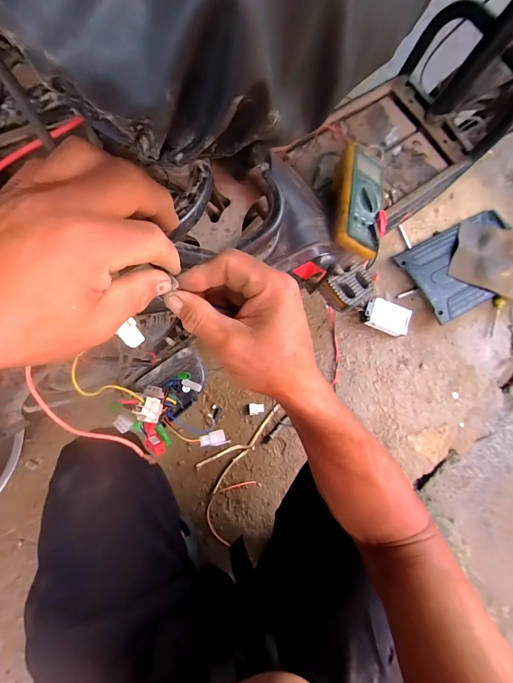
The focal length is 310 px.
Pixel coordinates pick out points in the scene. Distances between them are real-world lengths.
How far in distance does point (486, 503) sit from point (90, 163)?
1241 millimetres

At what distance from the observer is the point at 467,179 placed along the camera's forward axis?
3.053 ft

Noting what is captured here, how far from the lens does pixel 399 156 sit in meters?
0.62

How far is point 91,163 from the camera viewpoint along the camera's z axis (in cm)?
16.9

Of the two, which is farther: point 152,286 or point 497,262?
point 497,262

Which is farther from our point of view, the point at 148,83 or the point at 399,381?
the point at 399,381

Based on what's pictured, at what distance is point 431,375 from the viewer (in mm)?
812

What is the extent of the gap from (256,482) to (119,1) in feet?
2.59

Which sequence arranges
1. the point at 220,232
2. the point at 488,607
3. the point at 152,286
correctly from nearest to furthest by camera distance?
the point at 152,286 → the point at 220,232 → the point at 488,607

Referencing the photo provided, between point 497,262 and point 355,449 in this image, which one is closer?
point 355,449

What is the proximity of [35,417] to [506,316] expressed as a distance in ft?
4.12

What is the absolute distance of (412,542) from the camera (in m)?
0.29

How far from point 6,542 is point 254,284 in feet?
2.88

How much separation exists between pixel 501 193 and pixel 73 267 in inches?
50.55

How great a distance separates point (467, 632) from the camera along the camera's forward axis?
0.740 feet

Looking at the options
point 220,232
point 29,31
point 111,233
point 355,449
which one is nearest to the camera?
point 29,31

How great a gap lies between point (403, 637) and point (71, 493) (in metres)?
0.40

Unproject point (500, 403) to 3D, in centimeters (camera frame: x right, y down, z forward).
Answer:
(70.2, 17.9, 88.6)

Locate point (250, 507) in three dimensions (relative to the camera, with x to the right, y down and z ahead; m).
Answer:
(-0.014, 0.395, 0.732)

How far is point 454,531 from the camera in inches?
35.91

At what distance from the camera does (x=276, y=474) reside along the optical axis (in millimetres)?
753

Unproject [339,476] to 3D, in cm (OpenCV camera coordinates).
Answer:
(7.9, 12.9, 29.3)

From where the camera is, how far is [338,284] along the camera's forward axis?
0.46 meters
